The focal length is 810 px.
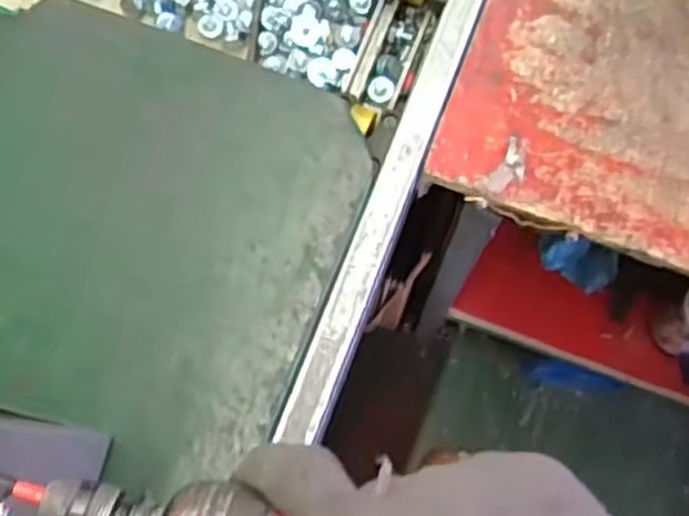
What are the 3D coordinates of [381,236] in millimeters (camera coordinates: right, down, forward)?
(24, -14, 517)

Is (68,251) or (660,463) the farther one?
(660,463)

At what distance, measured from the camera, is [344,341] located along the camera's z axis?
0.50 meters

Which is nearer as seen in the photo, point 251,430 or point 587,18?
point 251,430

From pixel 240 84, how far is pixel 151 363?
187 mm

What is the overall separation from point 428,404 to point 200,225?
83.1 cm

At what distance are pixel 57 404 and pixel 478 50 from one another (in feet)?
1.17

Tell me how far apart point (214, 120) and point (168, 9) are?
0.17 meters

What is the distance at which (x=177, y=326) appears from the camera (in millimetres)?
497

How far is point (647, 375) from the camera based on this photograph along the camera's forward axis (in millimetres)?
997

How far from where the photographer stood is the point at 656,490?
123.5cm

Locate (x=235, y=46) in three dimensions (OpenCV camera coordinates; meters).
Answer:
(-0.086, -0.166, 0.631)

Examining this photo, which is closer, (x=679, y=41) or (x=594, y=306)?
(x=679, y=41)

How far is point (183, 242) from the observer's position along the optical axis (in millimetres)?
505

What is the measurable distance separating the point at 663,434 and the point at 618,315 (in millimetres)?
333

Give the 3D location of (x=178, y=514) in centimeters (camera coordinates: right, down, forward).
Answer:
(-5.0, 7.7, 24.9)

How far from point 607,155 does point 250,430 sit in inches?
11.59

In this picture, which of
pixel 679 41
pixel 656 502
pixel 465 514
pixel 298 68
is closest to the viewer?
pixel 465 514

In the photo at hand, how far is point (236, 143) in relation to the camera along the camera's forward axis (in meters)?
0.52

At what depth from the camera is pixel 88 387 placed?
1.615 ft

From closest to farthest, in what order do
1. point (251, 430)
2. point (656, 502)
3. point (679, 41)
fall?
point (251, 430)
point (679, 41)
point (656, 502)

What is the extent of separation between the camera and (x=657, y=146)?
0.54 m

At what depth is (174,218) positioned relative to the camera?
50.6cm
